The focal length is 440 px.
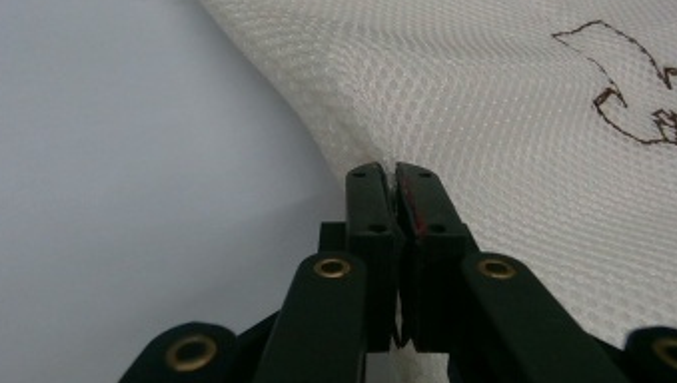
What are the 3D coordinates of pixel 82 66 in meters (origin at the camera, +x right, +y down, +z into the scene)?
(-0.087, -0.042, 0.146)

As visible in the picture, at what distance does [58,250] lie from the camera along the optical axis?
11.5cm

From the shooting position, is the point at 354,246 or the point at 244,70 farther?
the point at 244,70

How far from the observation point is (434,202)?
0.284 ft

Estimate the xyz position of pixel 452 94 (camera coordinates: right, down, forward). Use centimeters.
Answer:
(4.2, -3.6, 15.8)

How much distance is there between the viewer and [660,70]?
0.675ft

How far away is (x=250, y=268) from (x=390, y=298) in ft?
0.173

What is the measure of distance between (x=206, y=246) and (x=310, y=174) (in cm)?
3.6

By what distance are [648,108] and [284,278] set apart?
0.594 ft

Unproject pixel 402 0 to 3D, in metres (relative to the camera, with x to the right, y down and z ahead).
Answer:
(0.029, -0.088, 0.195)

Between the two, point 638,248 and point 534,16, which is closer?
point 638,248

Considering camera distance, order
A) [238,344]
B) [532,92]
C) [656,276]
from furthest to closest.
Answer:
1. [532,92]
2. [656,276]
3. [238,344]

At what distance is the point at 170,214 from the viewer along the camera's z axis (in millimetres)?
124

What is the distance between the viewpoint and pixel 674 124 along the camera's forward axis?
0.621 ft

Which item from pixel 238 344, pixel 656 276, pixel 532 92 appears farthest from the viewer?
pixel 532 92

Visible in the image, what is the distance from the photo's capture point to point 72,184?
0.125 m

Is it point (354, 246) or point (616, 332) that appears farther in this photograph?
point (616, 332)

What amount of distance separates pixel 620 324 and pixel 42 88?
0.186 m

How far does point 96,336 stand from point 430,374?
0.079 metres

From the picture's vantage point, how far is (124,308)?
0.111 metres

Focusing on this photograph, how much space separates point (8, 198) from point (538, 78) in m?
0.192

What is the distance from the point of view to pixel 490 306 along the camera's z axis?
0.063 m

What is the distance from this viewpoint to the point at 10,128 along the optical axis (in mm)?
131
